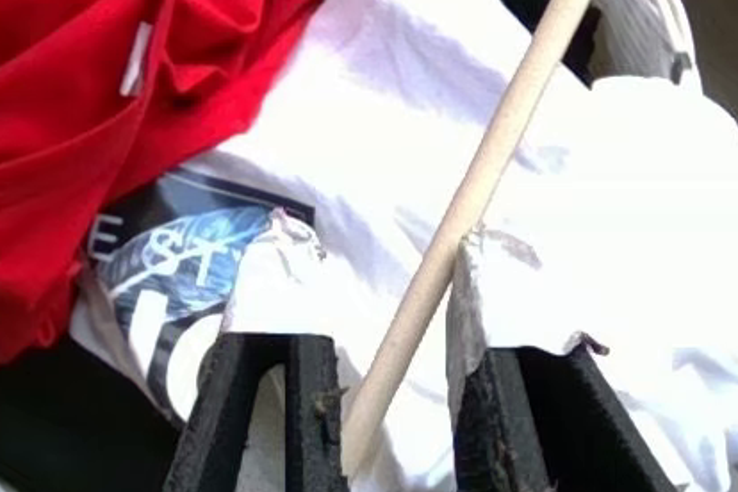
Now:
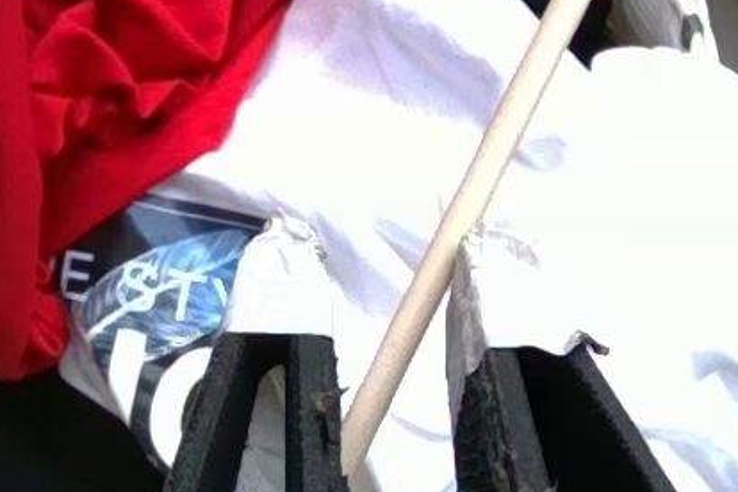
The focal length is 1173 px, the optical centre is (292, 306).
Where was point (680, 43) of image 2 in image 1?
[670, 76]
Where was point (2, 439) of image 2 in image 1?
[4, 392]
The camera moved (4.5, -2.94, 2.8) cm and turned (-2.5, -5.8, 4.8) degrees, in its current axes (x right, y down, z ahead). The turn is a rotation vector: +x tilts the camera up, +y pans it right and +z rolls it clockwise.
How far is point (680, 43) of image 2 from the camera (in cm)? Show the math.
In image 1: (670, 76)
Lens distortion: small
With the camera's turn undone = (670, 76) rotated by (2.5, 5.8, -4.8) degrees = (786, -25)
Disparity in x = 786 - 680 = 106 px
Pixels from centre = 786 - 292 = 494 px
Depth = (focal length · move right - pixels from centre · move ahead) / disparity = (1173 · 4.5 - 494 · 2.8) / 106 = (5278.5 - 1383.2) / 106 = 3895.3 / 106 = 36.7 cm
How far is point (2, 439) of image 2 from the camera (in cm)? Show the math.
In image 1: (4, 392)
Lens distortion: small
With the camera's turn undone = (4, 392) rotated by (2.5, 5.8, -4.8) degrees = (134, 358)
Disparity in x = 134 - 2 = 132 px
Pixels from centre = 134 - 292 = -158 px
Depth = (focal length · move right - pixels from centre · move ahead) / disparity = (1173 · 4.5 - (-158) · 2.8) / 132 = (5278.5 - (-442.4)) / 132 = 5720.9 / 132 = 43.3 cm
